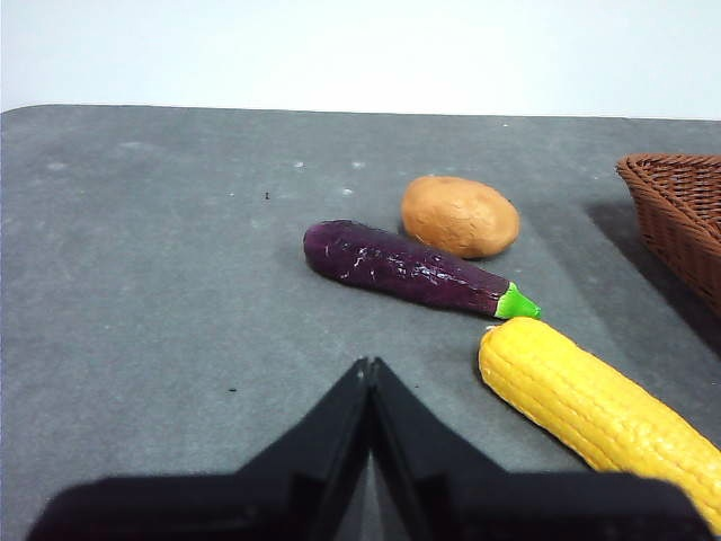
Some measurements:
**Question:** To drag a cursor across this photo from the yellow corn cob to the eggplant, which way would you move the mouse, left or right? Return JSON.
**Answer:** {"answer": "left"}

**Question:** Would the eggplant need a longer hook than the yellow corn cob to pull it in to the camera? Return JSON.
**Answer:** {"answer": "yes"}

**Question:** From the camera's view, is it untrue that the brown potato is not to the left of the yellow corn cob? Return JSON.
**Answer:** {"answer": "yes"}

